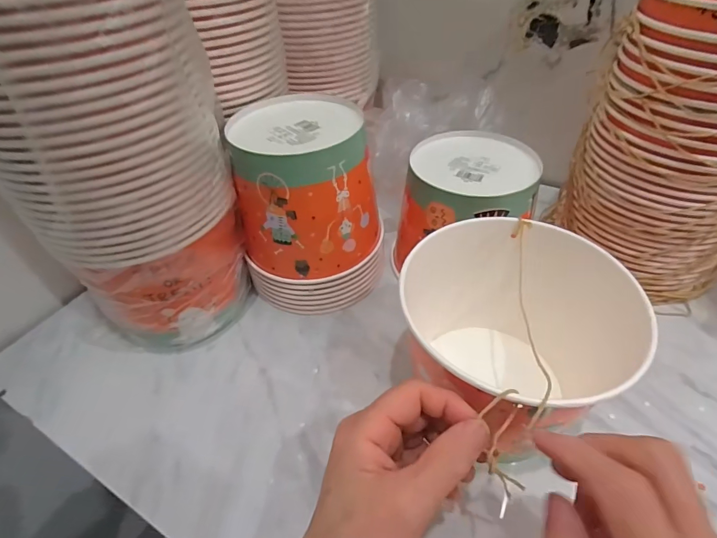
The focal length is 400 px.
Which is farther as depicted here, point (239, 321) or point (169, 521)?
point (239, 321)

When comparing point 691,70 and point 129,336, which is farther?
point 129,336

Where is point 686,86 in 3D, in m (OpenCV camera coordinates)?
(0.254, -0.141, 0.307)

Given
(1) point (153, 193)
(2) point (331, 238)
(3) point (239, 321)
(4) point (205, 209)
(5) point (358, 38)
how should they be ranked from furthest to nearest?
(5) point (358, 38), (3) point (239, 321), (2) point (331, 238), (4) point (205, 209), (1) point (153, 193)

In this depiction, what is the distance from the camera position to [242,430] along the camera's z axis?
1.156 feet

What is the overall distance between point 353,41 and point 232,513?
1.683 ft

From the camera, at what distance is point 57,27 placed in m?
0.20

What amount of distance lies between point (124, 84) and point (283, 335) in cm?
26.5

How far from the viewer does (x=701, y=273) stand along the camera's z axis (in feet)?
1.36

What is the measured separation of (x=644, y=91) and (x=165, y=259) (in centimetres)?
42.4

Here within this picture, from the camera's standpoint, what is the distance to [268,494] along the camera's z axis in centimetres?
31.6

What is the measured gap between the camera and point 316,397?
369mm

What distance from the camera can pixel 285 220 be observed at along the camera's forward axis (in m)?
0.37

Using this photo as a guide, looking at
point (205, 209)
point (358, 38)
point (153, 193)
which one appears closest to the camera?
point (153, 193)

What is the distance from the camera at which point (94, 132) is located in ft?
0.81

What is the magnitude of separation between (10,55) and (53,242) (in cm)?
14.9

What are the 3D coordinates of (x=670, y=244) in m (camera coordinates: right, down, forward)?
(0.299, -0.023, 0.381)

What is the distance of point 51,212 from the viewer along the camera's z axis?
0.28m

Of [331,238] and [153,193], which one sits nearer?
[153,193]

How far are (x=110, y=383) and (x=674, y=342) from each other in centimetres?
55.6

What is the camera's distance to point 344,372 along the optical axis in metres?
0.39

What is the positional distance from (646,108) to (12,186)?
1.613 feet

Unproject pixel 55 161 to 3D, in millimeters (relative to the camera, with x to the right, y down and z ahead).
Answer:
(-184, -65, 241)
